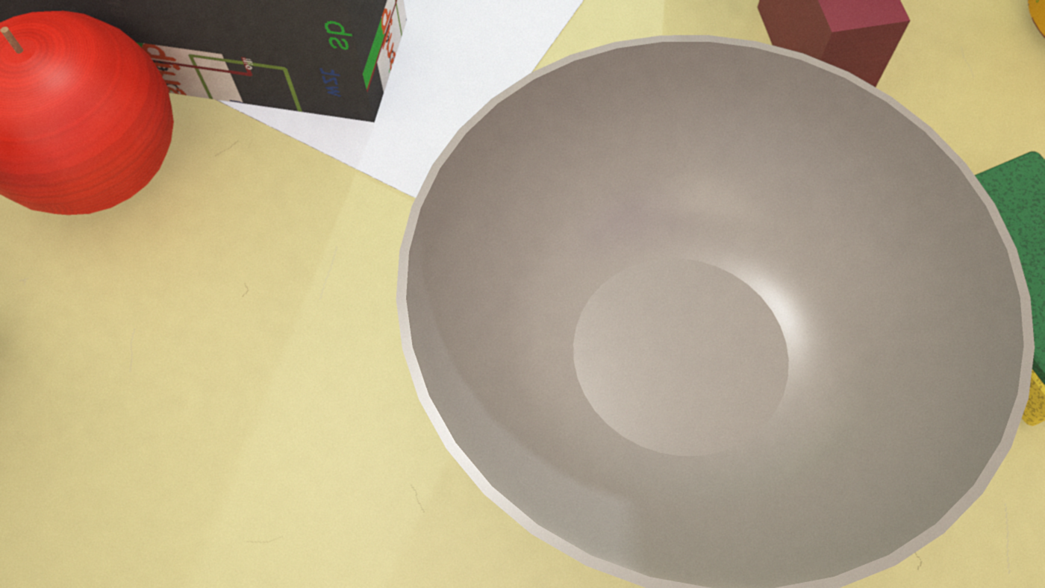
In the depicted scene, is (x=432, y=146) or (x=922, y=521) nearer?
(x=922, y=521)

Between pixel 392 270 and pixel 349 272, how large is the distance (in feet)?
0.05

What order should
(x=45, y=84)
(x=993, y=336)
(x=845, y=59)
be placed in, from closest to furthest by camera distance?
(x=993, y=336)
(x=45, y=84)
(x=845, y=59)

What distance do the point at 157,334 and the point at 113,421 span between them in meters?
0.04

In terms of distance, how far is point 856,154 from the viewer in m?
0.32

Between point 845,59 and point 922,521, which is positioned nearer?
point 922,521

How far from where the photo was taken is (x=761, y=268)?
344 mm

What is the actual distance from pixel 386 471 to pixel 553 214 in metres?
0.11

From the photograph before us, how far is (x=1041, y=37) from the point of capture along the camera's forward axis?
40.2cm

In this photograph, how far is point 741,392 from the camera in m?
0.32

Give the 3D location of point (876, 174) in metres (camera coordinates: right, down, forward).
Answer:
(0.124, -0.042, 0.320)

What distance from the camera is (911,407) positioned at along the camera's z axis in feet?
0.97

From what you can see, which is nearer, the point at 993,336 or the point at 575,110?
the point at 993,336

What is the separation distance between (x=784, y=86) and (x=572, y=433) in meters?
0.14

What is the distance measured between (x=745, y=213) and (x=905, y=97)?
10.3 centimetres

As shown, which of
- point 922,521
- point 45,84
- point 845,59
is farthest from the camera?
point 845,59

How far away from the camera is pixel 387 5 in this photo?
373 mm

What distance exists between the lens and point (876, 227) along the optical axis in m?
0.32

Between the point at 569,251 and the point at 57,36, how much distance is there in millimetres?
196

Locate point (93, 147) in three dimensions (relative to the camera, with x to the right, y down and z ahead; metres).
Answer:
(-0.149, -0.051, 0.317)

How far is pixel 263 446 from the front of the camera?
320mm

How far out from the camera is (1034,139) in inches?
14.85

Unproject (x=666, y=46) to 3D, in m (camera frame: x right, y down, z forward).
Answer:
(0.051, -0.087, 0.320)
